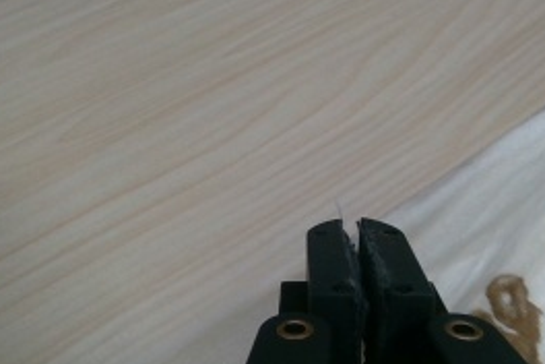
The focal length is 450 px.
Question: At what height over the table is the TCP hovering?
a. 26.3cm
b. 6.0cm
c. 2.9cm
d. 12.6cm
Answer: b

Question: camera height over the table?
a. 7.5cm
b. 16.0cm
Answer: b

